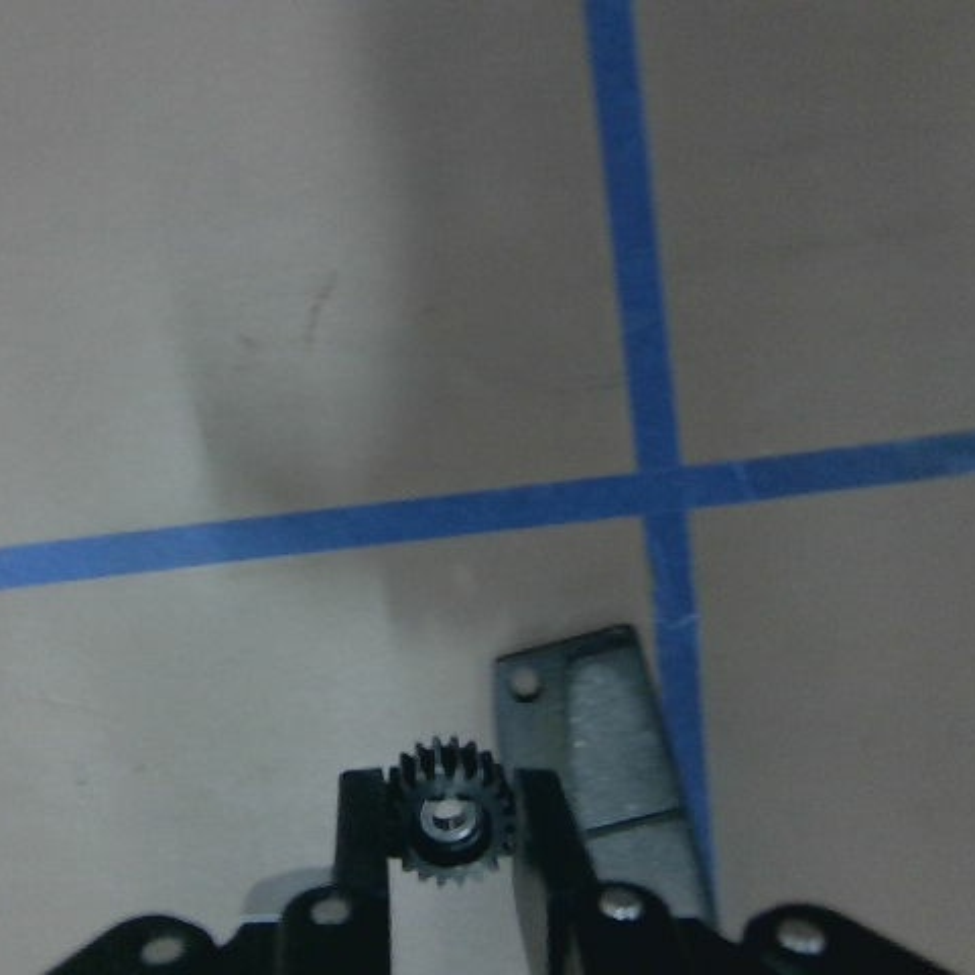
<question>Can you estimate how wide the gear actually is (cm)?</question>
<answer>1.8 cm</answer>
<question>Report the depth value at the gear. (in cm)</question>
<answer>14.7 cm</answer>
